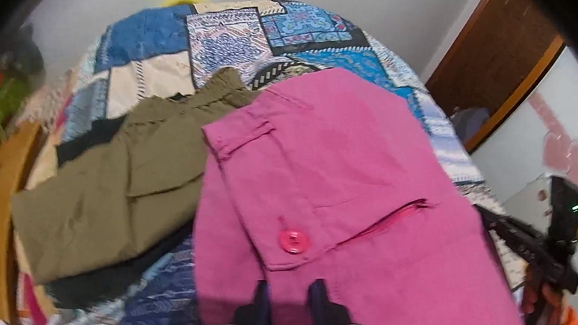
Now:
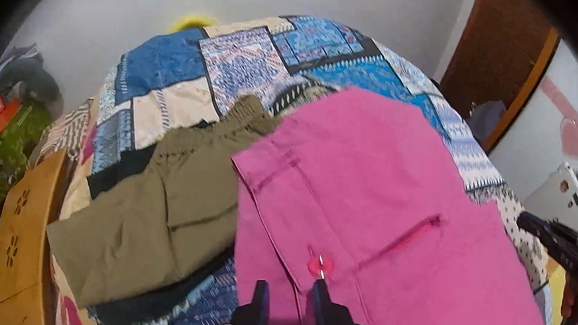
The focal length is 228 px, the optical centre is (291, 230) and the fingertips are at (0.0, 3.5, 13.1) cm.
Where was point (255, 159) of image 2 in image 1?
[228, 128]
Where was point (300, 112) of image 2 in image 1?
[279, 86]
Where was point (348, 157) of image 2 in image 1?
[327, 132]
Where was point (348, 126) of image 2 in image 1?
[328, 101]
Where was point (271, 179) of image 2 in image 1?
[242, 148]
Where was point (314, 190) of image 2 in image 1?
[289, 162]
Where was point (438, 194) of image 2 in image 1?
[423, 179]
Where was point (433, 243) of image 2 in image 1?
[417, 227]
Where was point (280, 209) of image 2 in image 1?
[250, 179]
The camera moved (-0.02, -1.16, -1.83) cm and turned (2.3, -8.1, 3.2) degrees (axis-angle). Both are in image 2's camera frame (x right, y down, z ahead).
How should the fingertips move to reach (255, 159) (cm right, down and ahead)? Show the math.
Match in image 1: (228, 128)
Lens distortion: too large to triangulate
Estimated depth ≈ 19.8 cm
Right of the camera ≈ -3.3 cm
Down from the camera ≈ -6.5 cm
From the fingertips = (right, down, depth) − fingertips = (-3.3, -6.5, 19.8) − (0.0, 3.5, 13.1) = (-3.3, -10.0, 6.7) cm
If I closed now, would that point be between the fingertips? no
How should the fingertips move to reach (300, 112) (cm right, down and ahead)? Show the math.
Match in image 1: (279, 86)
Lens distortion: too large to triangulate
Estimated depth ≈ 21.4 cm
Right of the camera ≈ 0.9 cm
Down from the camera ≈ -12.3 cm
From the fingertips = (right, down, depth) − fingertips = (0.9, -12.3, 21.4) − (0.0, 3.5, 13.1) = (0.9, -15.8, 8.3) cm
If I closed now, would that point be between the fingertips? no
